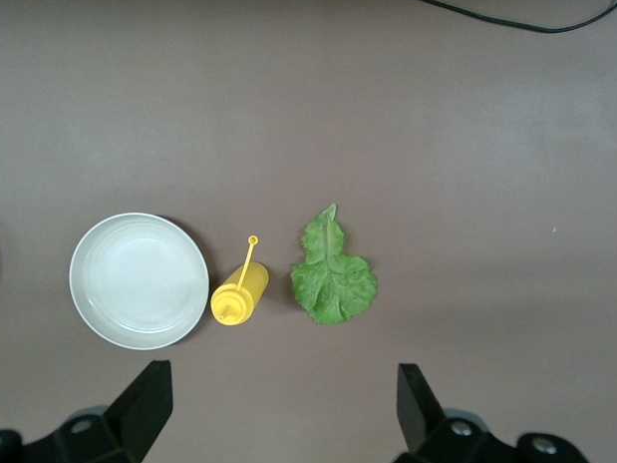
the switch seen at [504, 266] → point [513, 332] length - Not in this picture
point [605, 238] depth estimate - 54.6 centimeters
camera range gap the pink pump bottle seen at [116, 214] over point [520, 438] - No pink pump bottle in this image
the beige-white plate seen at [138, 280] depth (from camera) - 56.3 centimeters
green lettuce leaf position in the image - [334, 275]
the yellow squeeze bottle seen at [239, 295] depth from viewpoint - 41.6 centimeters
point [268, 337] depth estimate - 57.5 centimeters
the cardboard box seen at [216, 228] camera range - Not in view
